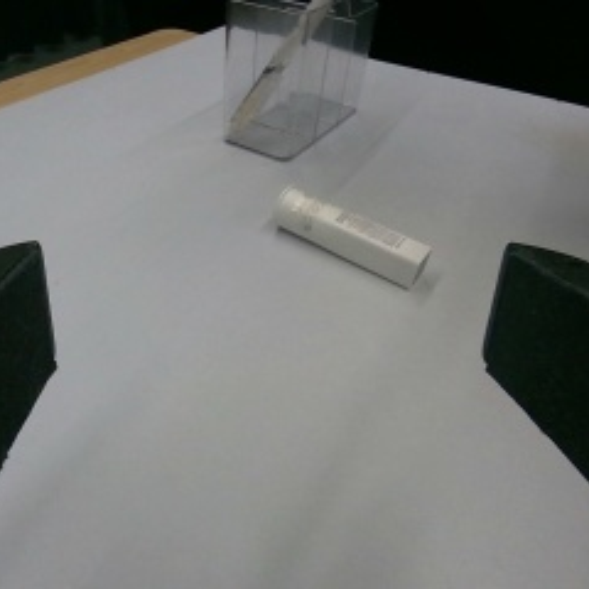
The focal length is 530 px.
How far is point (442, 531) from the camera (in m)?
0.189
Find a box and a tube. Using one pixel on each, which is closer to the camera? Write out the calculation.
Box: pixel (300, 74), depth ≈ 36.3 cm
Tube: pixel (352, 231), depth ≈ 29.3 cm
Depths: 29.3 < 36.3
Closer to the camera: tube
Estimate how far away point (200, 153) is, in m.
0.401
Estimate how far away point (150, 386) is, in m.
0.235
